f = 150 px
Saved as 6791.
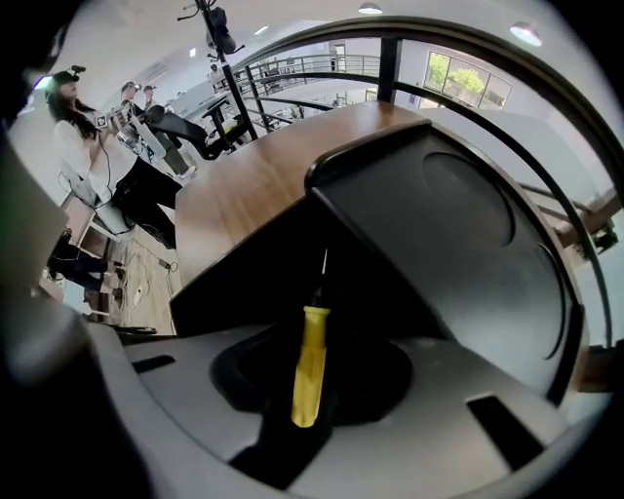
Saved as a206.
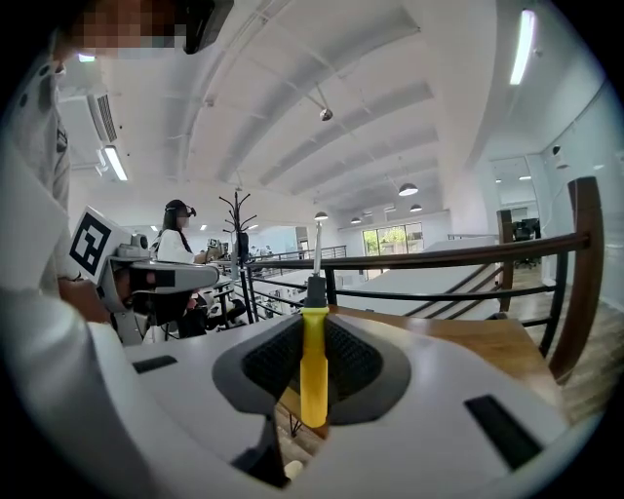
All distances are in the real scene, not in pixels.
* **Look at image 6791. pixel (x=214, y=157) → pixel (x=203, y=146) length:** 16.5 centimetres
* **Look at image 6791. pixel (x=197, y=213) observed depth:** 19.1 centimetres
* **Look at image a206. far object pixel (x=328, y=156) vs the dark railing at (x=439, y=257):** pixel (x=328, y=156)
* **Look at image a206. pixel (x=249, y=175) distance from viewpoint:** 477.8 centimetres
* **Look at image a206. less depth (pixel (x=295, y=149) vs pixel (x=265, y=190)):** pixel (x=295, y=149)
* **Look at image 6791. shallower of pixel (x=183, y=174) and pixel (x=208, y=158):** pixel (x=208, y=158)
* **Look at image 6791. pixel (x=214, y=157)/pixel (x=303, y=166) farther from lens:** pixel (x=214, y=157)
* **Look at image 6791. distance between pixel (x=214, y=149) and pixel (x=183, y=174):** 126.7 centimetres
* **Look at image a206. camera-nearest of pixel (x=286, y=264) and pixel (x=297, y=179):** pixel (x=286, y=264)
